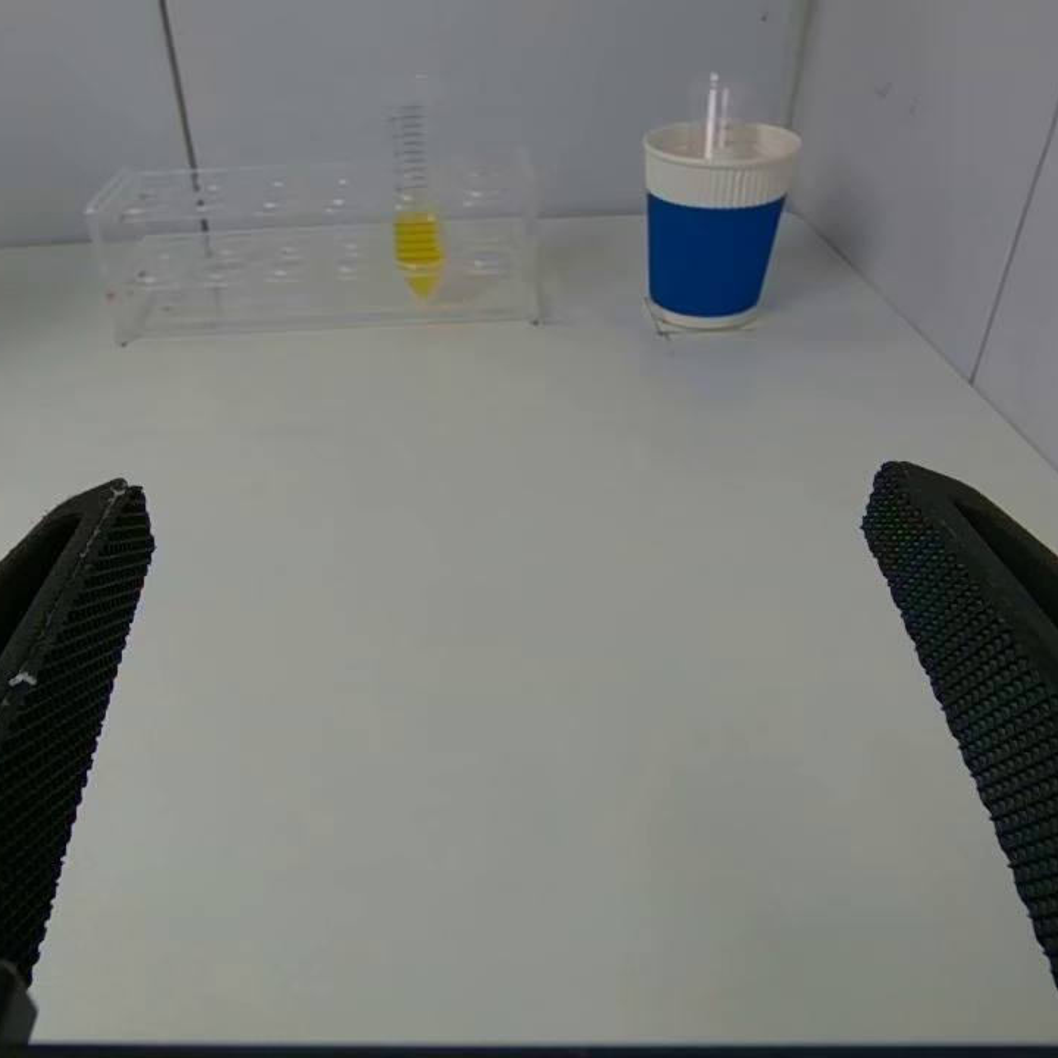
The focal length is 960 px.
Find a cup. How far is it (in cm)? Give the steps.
Pixel: (717, 196)
Edges: (722, 135), (722, 326)
Size in the image = 326 - 135 = 191 px
Physical size ≈ 9.9 cm
Distance from the camera = focal length · physical size / size in the image = 960 · 9.9 / 191 = 49.8 cm
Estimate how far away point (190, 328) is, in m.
0.539
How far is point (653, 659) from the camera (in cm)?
31.5
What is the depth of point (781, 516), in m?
0.376
